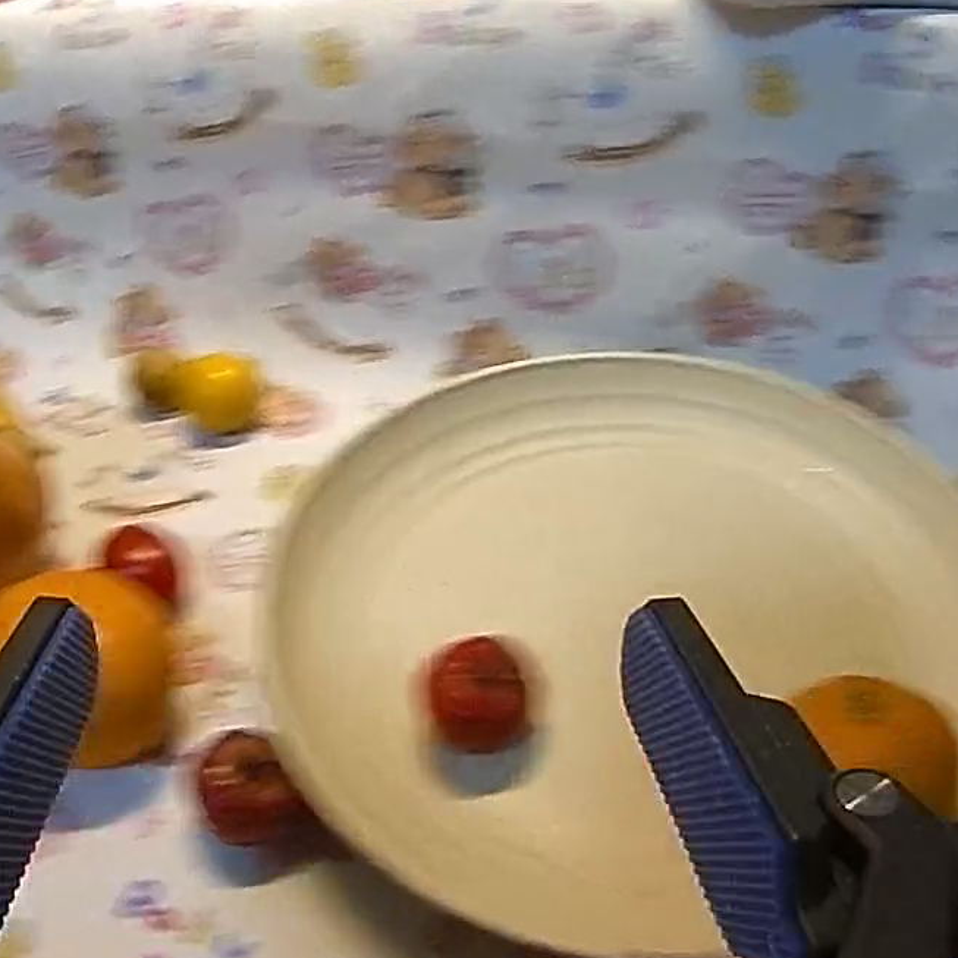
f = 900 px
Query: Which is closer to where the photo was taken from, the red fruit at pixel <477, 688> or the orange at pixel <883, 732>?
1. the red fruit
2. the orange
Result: 2. the orange
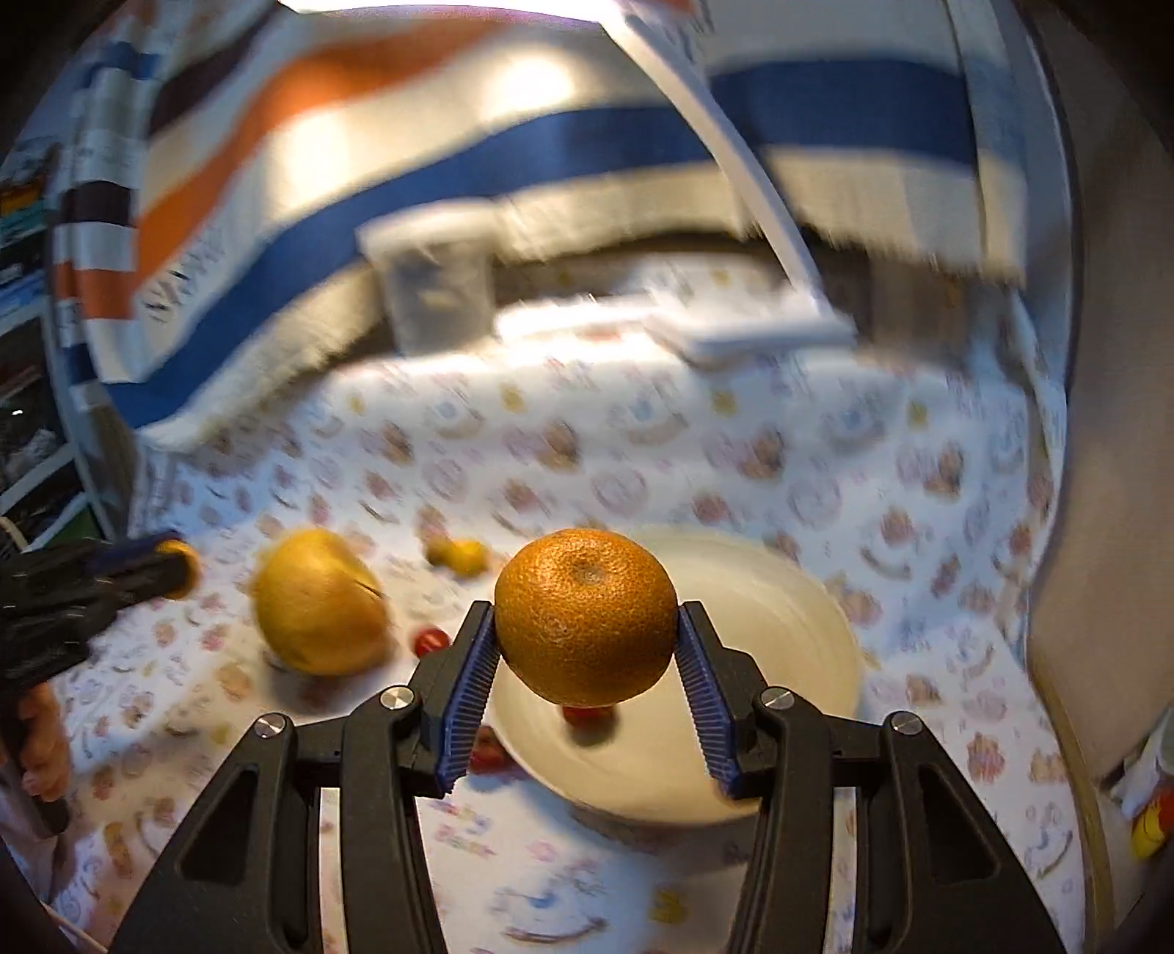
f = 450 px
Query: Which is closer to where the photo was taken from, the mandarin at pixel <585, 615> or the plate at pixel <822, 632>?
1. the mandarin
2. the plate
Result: 1. the mandarin
